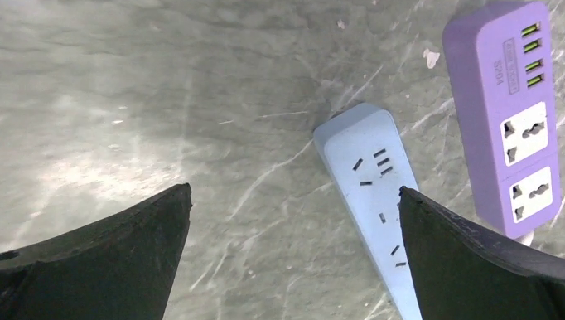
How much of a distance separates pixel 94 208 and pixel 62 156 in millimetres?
33

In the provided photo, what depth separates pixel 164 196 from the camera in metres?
0.131

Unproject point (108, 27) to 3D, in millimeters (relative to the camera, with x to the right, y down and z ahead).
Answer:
(-83, -63, 175)

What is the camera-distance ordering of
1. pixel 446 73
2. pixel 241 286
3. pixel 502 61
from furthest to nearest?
pixel 241 286, pixel 446 73, pixel 502 61

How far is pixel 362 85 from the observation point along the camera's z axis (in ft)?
0.699

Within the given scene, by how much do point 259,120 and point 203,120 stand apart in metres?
0.031

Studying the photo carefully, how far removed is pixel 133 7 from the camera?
17.4cm

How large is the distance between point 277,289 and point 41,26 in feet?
0.673

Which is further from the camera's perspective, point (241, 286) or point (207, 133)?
point (241, 286)

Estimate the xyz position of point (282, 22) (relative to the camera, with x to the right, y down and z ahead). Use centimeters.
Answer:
(0.0, -7.3, 19.0)

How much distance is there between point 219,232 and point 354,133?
105mm

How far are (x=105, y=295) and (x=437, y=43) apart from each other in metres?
0.213

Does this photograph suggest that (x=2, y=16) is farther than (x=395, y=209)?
No

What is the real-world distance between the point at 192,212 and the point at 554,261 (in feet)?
0.607

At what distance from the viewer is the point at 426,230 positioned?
0.365 feet

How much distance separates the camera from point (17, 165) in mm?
190

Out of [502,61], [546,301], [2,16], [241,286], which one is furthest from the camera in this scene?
[241,286]

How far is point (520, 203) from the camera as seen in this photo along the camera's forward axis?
0.773 feet

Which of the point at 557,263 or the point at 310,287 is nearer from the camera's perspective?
the point at 557,263

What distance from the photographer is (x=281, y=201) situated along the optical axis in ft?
0.753

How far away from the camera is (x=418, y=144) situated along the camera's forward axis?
9.32 inches

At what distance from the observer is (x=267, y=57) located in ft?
0.640

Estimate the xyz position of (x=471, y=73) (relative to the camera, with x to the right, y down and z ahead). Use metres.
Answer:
(0.111, -0.051, 0.200)
